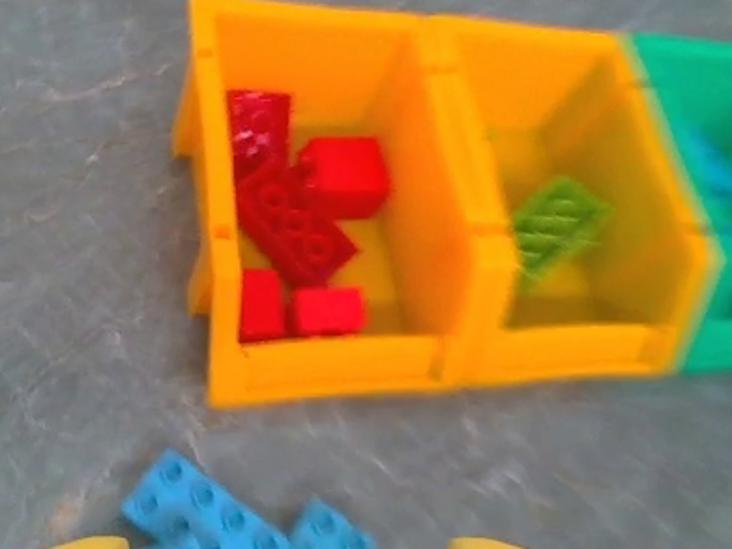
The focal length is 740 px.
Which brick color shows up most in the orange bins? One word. Red
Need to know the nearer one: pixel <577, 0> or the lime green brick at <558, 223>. The lime green brick at <558, 223>.
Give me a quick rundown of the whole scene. A row of open plastic bins, orange and green, sits on a grey marbled surface with toy bricks sorted inside them. Some blue bricks lie loose in front of the bins, and two yellow tips, probably the gripper's, poke in at the bottom edge. The image is a bit blurry.
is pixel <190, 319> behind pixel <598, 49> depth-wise No.
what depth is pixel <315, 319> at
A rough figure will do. About 13 inches.
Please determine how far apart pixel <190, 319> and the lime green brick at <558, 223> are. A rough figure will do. About 8 inches.
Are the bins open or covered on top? open, no lids
